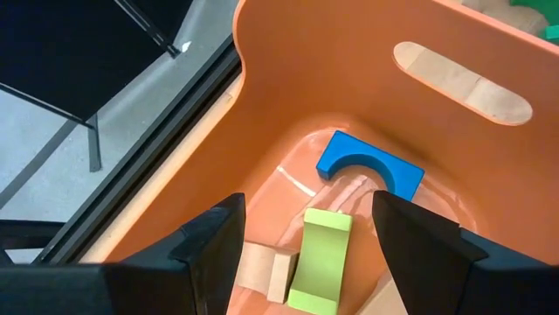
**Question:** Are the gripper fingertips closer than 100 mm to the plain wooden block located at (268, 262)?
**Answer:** yes

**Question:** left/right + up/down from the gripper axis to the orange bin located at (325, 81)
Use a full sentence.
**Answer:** The alignment correction needed for the orange bin located at (325, 81) in the tool frame is 16 mm to the right and 41 mm up.

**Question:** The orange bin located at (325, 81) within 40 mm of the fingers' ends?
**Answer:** no

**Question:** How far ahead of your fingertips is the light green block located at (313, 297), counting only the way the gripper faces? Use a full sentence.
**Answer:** The along-axis distance from the fingertips to the light green block located at (313, 297) works out to 30 mm.

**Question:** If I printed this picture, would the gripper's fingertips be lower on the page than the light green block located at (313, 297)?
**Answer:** No.

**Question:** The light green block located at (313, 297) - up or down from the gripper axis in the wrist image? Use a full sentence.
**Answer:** For pointing at the light green block located at (313, 297), the required shift in the wrist image is down.

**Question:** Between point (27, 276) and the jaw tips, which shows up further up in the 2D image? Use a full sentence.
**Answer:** The jaw tips are further up in the 2D image.

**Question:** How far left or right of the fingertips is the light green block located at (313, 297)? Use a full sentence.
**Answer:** With respect to the gripper tips, the lateral displacement of the light green block located at (313, 297) is 8 mm to the right.

